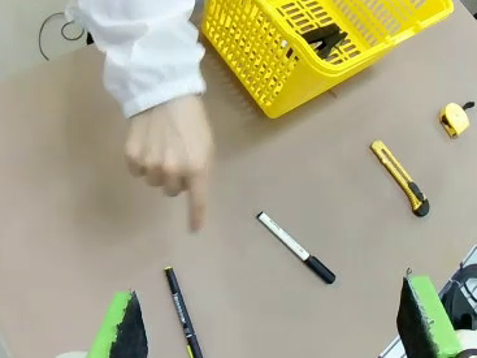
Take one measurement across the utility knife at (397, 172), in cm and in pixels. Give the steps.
Actual span ~ 14.2 cm
Edge pixels: (377, 141), (425, 214)
Span in pixels = sqrt((425 - 377)**2 + (214 - 141)**2) = 87 px
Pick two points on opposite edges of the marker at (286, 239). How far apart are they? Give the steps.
Actual span ~ 13.8 cm
Edge pixels: (257, 214), (333, 281)
Span in pixels = sqrt((333 - 257)**2 + (281 - 214)**2) = 101 px
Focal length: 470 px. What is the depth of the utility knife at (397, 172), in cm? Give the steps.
Depth = focal length * actual span / span in pixels = 470 * 14.2 / 87 = 76.7 cm
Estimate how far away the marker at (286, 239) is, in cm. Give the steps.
Depth = focal length * actual span / span in pixels = 470 * 13.8 / 101 = 64.2 cm
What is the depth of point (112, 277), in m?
0.526
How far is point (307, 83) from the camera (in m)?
0.591
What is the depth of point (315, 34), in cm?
75.9
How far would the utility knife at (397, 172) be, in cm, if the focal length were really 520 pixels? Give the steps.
Depth = focal length * actual span / span in pixels = 520 * 14.2 / 87 = 84.9 cm
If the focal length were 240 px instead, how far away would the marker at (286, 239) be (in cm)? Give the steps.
Depth = focal length * actual span / span in pixels = 240 * 13.8 / 101 = 32.8 cm
